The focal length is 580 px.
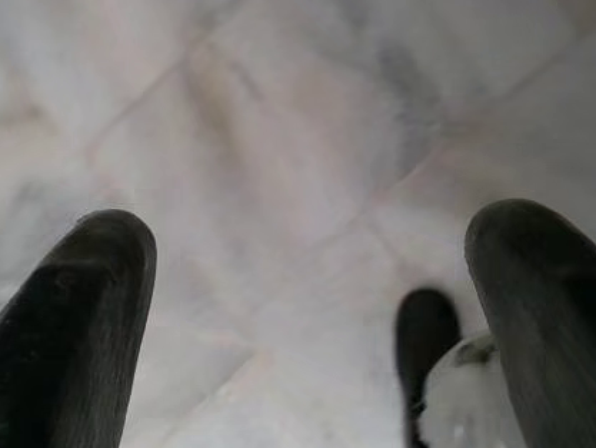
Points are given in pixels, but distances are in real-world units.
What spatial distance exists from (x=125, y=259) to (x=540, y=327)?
5.8 centimetres

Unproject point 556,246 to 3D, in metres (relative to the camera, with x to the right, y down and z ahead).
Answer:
(0.038, 0.003, 0.087)

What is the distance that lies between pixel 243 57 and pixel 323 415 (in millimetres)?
415

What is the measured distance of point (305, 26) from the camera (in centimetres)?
67.1

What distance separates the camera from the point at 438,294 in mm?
639

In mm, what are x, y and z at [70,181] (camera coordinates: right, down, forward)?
(-273, -52, 687)

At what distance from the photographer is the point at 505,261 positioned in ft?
0.305

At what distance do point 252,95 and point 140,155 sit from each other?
149mm

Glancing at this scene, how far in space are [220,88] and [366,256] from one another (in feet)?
0.841

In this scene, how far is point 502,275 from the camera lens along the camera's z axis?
0.093 metres

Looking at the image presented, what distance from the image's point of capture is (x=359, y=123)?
659 mm

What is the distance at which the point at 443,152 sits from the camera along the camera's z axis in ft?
2.128

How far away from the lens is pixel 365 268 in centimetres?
64.8

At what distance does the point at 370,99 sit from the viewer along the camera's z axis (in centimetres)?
66.0

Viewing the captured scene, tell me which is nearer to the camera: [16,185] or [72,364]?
[72,364]

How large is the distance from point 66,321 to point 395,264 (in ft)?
1.956

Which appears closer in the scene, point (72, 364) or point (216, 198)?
point (72, 364)

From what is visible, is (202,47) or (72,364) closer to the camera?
(72,364)

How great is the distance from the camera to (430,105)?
654 mm

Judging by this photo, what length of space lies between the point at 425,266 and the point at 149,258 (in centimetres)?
57.1

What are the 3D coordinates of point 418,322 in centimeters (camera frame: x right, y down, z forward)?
(12.7, 10.4, 62.3)
